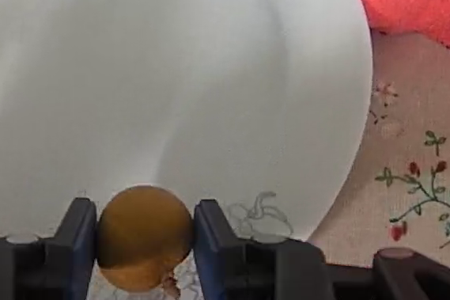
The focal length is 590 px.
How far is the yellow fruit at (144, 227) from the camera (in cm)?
14.0
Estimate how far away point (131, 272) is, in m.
0.13
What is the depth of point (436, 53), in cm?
21.1
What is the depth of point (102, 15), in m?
0.26
